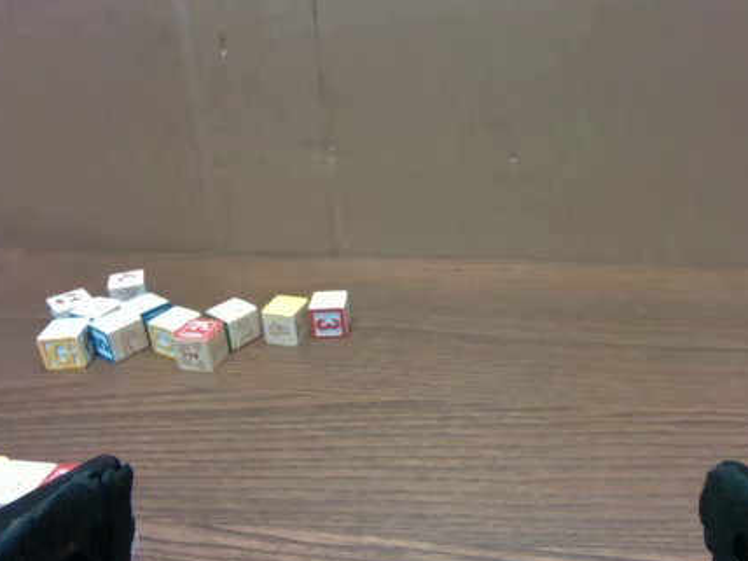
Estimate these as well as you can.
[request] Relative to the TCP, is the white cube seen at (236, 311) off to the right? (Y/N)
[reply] N
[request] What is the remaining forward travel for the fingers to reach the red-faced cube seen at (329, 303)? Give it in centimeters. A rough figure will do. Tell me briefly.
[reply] About 35 cm, forward only.
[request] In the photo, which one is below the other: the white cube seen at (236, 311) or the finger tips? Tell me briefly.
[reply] The finger tips appear below the white cube seen at (236, 311) in the photo.
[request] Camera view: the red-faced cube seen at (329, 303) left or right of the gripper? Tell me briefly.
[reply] Left, I think.
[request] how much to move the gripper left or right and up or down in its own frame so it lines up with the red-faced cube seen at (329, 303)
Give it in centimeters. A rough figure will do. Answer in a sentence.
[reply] Go 9 cm left and 14 cm down.
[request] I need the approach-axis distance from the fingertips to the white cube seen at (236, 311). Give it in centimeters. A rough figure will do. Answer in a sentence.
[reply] It's 34 cm.
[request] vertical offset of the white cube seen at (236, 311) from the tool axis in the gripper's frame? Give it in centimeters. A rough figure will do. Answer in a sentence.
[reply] The gripper should go 15 cm down.
